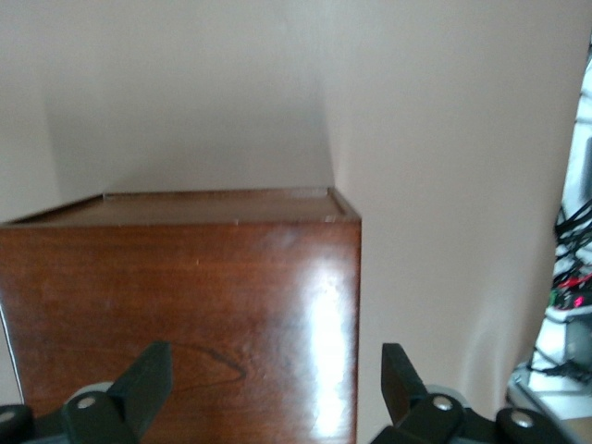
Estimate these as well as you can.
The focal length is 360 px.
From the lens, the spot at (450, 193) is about 21.1 inches away.
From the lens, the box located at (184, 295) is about 13.2 inches away.
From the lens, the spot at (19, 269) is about 12.9 inches away.
